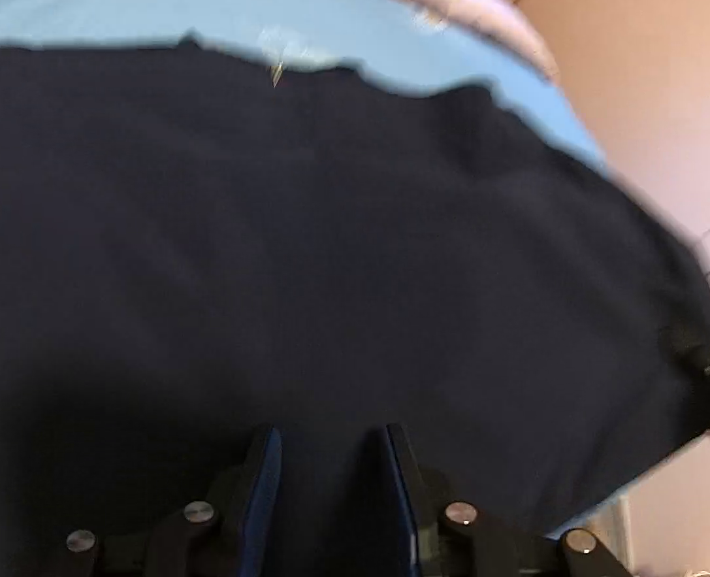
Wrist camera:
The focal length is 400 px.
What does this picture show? A robot gripper's two fingers are in front of a large piece of dark cloth lying on a light blue surface.
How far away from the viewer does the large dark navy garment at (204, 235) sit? 0.141 m
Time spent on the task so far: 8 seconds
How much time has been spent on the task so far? 8 seconds
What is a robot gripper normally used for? Grasping and moving objects
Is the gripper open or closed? The gripper is open.
